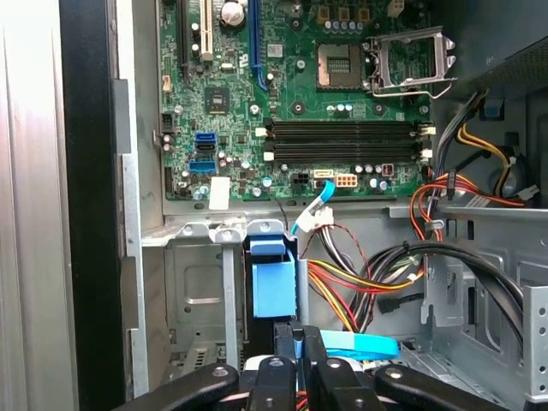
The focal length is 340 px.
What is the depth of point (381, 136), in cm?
30.3
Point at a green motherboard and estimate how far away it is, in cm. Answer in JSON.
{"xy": [269, 109], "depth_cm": 29.7}
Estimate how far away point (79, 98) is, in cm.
13.5
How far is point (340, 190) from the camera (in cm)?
30.9
